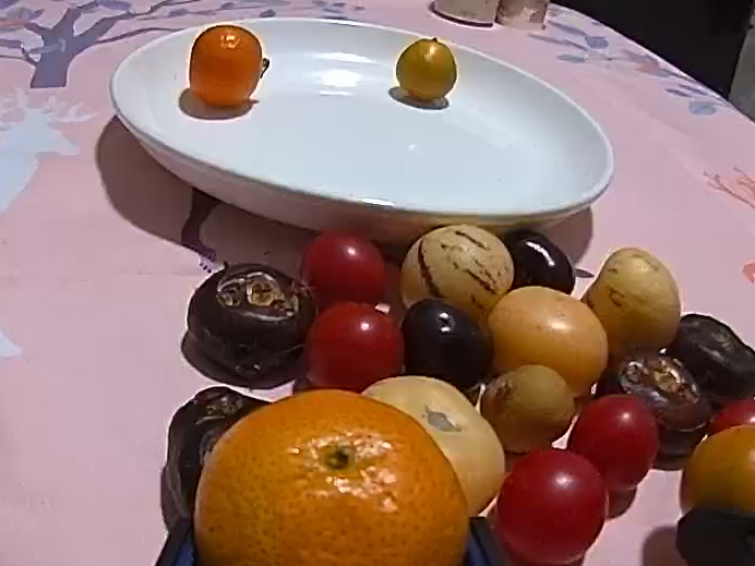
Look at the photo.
In this gripper camera view, is the dark fruit near [250, 318] too wide to fit between fingers that open to 3 inches? True or false?
false
Does the white plate near [328, 146] lie farther from the camera than the dark fruit near [250, 318], or closer to it?
farther
When the dark fruit near [250, 318] is moved to the white plate near [328, 146], is the motion up or down in the image?
up
which way should the dark fruit near [250, 318] move sideways to be horizontally centered in the image? one word please.
right
